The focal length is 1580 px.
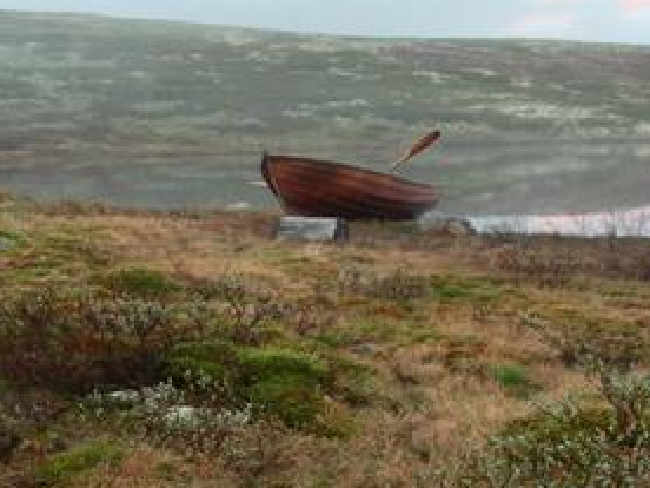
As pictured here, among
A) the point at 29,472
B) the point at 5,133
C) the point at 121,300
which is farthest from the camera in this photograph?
the point at 5,133

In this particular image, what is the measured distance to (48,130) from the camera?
76.5 m

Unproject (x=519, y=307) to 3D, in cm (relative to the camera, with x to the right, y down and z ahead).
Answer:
(203, 68, 1758)

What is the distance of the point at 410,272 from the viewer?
64.9 feet

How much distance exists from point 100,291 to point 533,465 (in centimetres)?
702

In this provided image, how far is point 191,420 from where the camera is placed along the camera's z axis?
10.1 metres

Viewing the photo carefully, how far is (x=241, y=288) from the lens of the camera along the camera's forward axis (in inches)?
641

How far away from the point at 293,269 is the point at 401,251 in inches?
157

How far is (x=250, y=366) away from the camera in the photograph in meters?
11.7

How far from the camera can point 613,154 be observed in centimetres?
6953

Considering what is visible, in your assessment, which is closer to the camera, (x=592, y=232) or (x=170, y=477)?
(x=170, y=477)

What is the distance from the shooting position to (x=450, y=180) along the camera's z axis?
171 ft

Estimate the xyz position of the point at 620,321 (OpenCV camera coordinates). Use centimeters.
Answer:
(295, 79, 1697)

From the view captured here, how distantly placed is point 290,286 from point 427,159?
1916 inches

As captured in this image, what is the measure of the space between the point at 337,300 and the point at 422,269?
361 cm

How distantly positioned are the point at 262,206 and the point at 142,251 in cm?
1573

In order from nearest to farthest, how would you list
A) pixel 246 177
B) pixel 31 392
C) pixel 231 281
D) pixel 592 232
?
pixel 31 392, pixel 231 281, pixel 592 232, pixel 246 177

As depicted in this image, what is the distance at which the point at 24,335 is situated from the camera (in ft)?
37.1

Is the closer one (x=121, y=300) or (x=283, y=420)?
(x=283, y=420)

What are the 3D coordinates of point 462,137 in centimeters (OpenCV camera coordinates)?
(675, -534, 8232)

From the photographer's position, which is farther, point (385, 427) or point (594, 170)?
point (594, 170)

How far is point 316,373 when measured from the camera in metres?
12.0

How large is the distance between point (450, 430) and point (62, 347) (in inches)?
109
